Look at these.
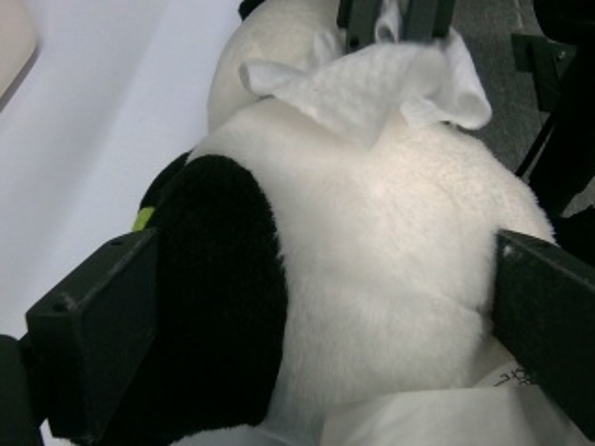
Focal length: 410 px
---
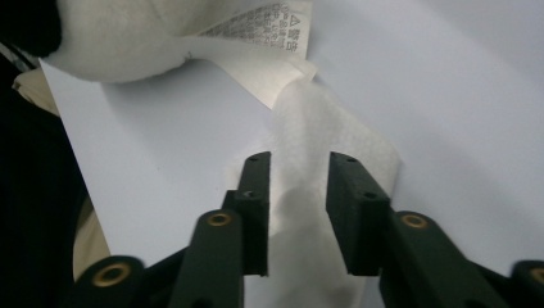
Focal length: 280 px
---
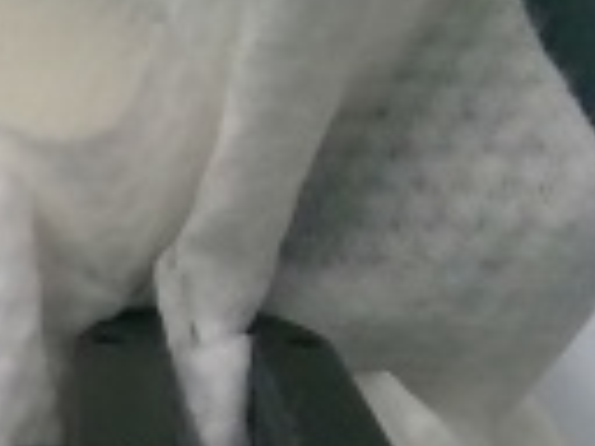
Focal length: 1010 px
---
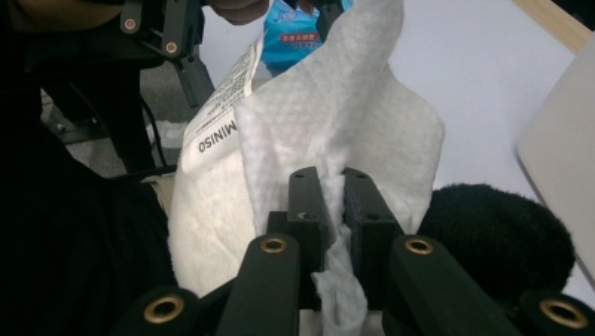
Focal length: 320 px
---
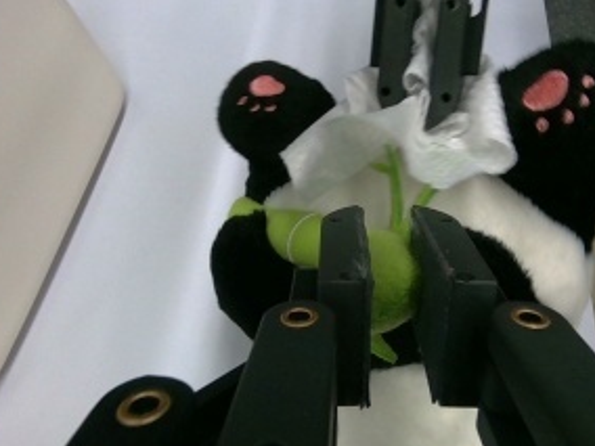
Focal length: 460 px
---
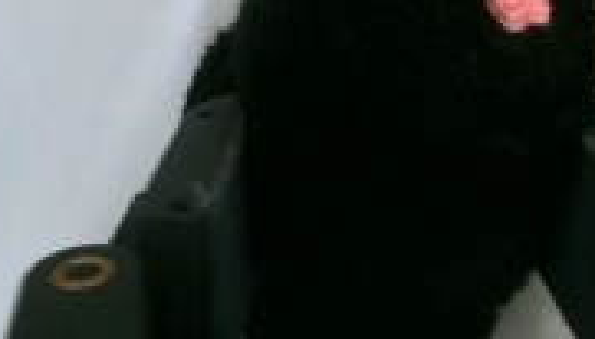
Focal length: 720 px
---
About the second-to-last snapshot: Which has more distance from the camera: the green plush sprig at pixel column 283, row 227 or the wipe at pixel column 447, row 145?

Comparing the wipe at pixel column 447, row 145 with the green plush sprig at pixel column 283, row 227, the object at greater depth is the green plush sprig.

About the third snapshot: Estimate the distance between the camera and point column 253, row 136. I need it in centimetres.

The camera's distance to point column 253, row 136 comes out to 10.1 centimetres.

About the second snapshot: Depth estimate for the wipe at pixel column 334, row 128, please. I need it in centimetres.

The wipe at pixel column 334, row 128 has a depth from the camera of 14.3 centimetres.

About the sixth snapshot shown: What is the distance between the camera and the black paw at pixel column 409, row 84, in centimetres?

The black paw at pixel column 409, row 84 is at a depth of 7.9 centimetres.

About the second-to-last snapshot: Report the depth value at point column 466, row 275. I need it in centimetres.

The depth of point column 466, row 275 is 7.5 centimetres.

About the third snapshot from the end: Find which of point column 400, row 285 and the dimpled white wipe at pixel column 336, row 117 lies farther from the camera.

When point column 400, row 285 and the dimpled white wipe at pixel column 336, row 117 are compared by camera distance, the farther is the dimpled white wipe at pixel column 336, row 117.

